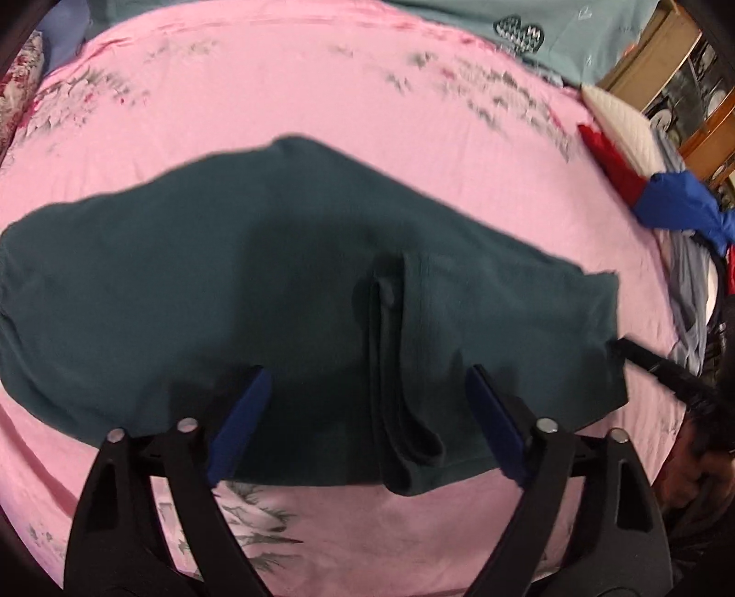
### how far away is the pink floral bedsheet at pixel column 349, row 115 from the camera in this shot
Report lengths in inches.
Its depth is about 7.9 inches.

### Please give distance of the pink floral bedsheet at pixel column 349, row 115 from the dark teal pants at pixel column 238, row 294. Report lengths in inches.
roughly 6.7 inches

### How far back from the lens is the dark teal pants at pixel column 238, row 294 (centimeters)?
Close to 12.8 centimeters.

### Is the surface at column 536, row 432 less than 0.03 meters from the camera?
no

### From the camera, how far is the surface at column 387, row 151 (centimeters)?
That's 19.4 centimeters.

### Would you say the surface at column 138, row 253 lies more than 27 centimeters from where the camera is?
no

